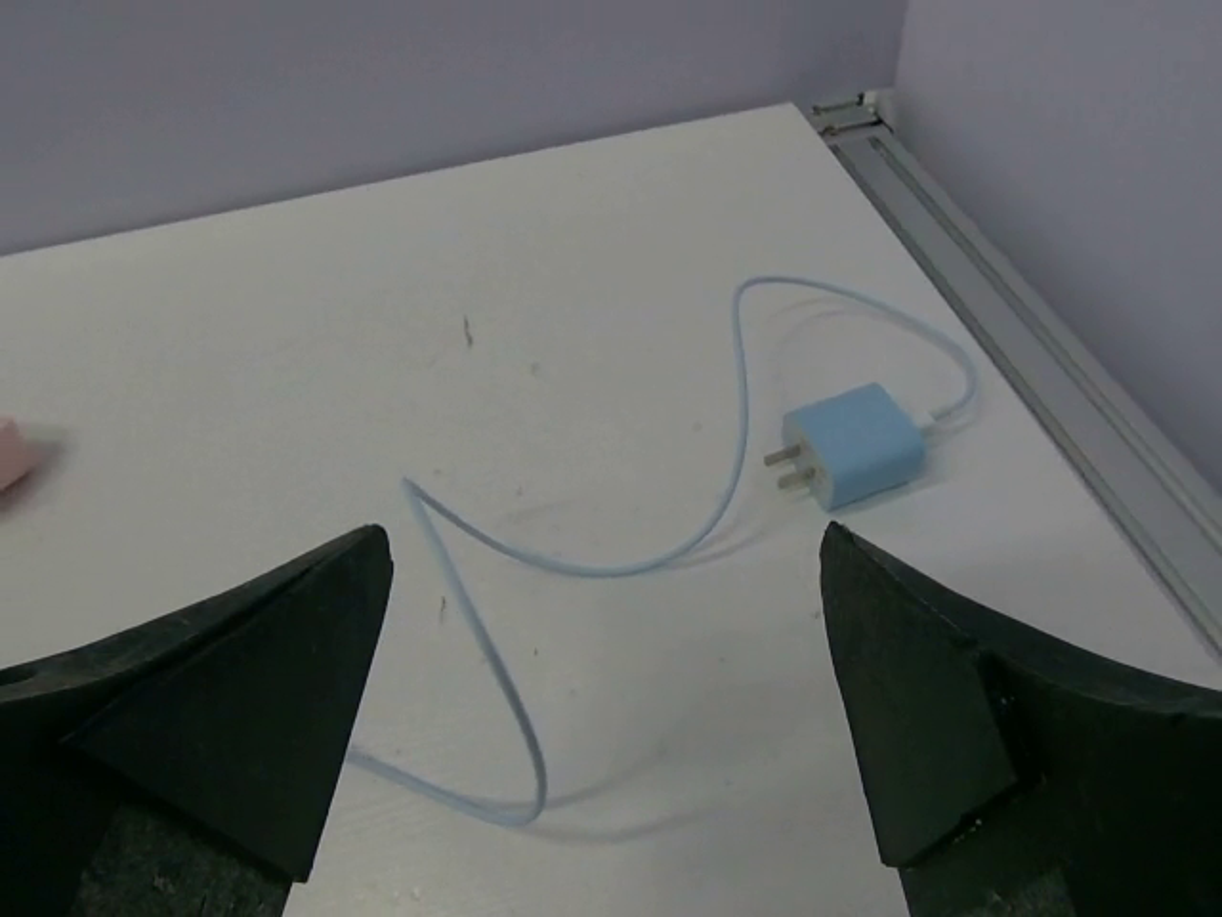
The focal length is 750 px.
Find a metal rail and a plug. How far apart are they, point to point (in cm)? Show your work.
Metal rail: pixel (1032, 306), depth ≈ 40.0 cm
Plug: pixel (854, 444), depth ≈ 30.5 cm
Gap across the image ≈ 14.6 cm
Depth gap = 40.0 − 30.5 = 9.5 cm
Distance = √(gap across the image² + depth gap²) = √(14.6² + 9.5²) = 17.4 cm
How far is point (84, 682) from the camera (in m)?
0.075
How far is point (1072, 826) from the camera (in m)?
0.064
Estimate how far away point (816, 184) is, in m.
0.465
